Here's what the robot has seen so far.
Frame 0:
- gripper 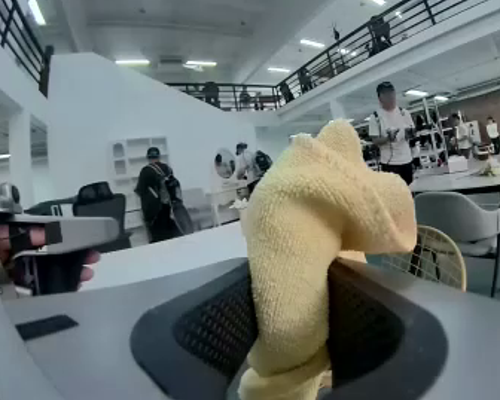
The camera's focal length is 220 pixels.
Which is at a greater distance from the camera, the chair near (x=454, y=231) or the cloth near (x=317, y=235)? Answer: The chair
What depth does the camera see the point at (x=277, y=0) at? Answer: ~14.4 feet
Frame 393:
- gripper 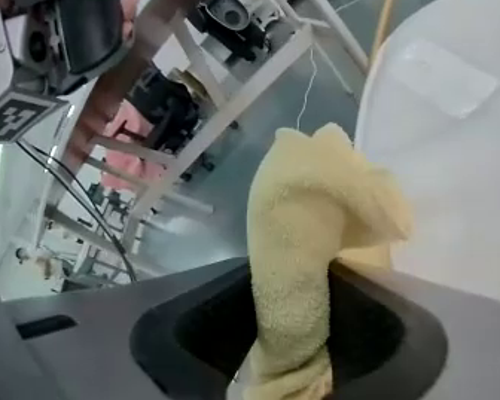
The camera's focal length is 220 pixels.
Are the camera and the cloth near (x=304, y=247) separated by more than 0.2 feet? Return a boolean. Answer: True
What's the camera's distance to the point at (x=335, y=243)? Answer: ~0.3 feet
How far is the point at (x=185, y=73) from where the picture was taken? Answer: ~8.9 feet
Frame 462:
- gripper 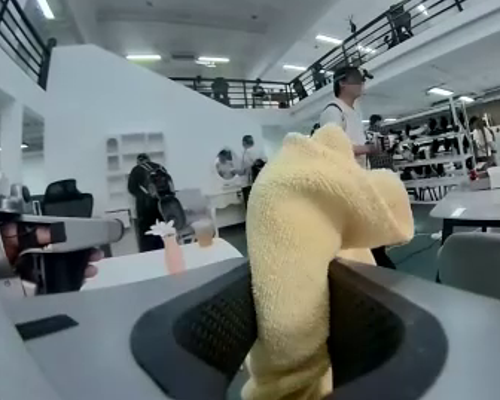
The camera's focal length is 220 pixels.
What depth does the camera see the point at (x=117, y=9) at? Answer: ~13.1 feet
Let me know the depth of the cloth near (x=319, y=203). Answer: ~0.3 feet
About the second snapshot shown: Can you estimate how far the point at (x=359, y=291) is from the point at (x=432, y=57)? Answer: ~0.8 feet
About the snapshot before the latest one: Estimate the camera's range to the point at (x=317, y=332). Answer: ~0.3 feet
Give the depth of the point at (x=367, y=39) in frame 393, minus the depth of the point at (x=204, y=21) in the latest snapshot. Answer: -12.4 feet
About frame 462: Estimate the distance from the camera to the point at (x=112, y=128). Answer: ~10.4 feet
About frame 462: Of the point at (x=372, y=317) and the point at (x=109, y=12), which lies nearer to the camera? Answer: The point at (x=372, y=317)
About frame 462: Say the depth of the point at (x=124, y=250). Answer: ~9.9 feet
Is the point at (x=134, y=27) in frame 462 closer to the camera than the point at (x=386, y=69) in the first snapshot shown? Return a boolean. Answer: False
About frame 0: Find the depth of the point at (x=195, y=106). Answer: ~13.6 feet
